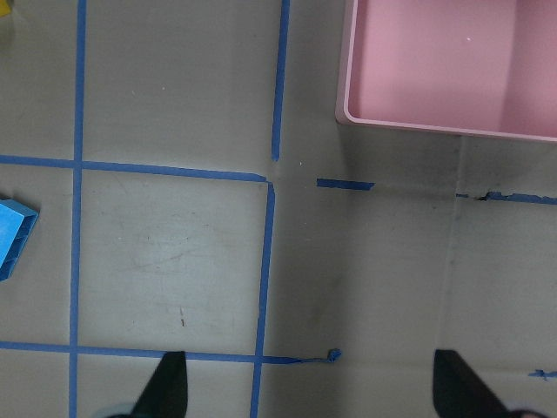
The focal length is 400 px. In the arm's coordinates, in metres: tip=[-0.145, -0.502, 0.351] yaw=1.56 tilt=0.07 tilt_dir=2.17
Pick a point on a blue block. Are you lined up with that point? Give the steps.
Blue block: at (18, 219)
Going straight down, the gripper lands at: (277, 235)
Error right in the image ≈ -0.302 m
Error up in the image ≈ 0.032 m
Image right, in the arm's axes = (cos(yaw), sin(yaw)) = (cos(1.56), sin(1.56)) = (0.011, 1.000)
Image up, in the arm's axes = (-sin(yaw), cos(yaw)) = (-1.000, 0.011)
Move = error right × image right + error up × image up = -0.302 × (0.011, 1.000) + 0.032 × (-1.000, 0.011) = (-0.035, -0.302) m
New position = tip + move = (-0.145, -0.502) + (-0.035, -0.302) = (-0.180, -0.804) m
Distance to move = √((-0.035)² + (-0.302)²) = 0.304 m
Lined up (within 0.02 m)? 0.304 ≥ 0.02, so no
